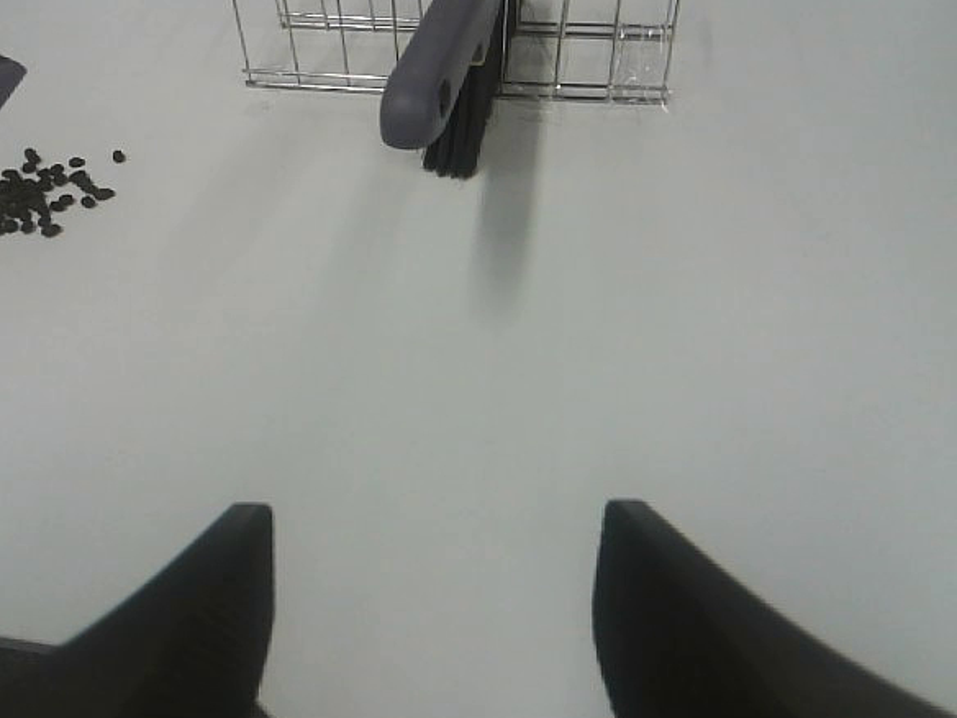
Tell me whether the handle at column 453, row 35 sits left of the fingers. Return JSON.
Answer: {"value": false}
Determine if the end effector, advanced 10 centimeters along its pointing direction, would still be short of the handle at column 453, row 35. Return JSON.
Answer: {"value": true}
